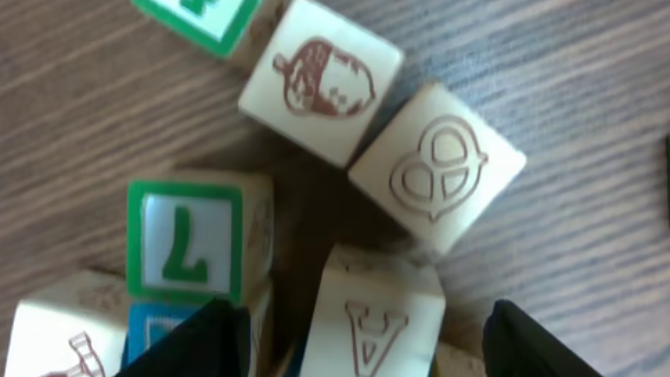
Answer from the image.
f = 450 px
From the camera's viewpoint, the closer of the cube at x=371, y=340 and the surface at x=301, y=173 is the cube at x=371, y=340.
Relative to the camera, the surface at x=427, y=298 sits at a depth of 4.2 inches.
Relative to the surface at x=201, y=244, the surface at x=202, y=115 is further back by 1.1 inches.
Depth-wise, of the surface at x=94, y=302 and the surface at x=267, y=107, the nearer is the surface at x=267, y=107.
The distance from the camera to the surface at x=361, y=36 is 4.0 inches.
